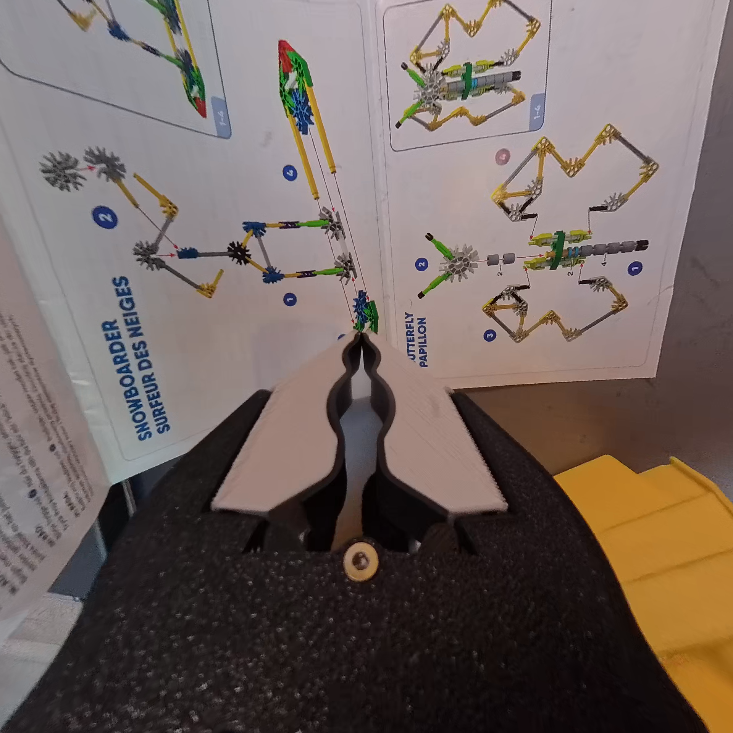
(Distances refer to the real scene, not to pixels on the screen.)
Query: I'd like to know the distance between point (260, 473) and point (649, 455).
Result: 22.9 cm.
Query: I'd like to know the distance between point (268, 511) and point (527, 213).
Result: 17.3 cm.
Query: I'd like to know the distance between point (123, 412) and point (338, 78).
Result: 17.1 cm.
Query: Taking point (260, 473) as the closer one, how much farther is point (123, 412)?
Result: 4.6 cm.
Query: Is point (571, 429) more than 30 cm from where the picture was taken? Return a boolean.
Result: False
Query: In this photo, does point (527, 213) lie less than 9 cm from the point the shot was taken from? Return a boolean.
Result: False
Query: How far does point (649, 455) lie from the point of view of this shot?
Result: 18.6 cm.
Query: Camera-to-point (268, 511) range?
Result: 6.4 cm.
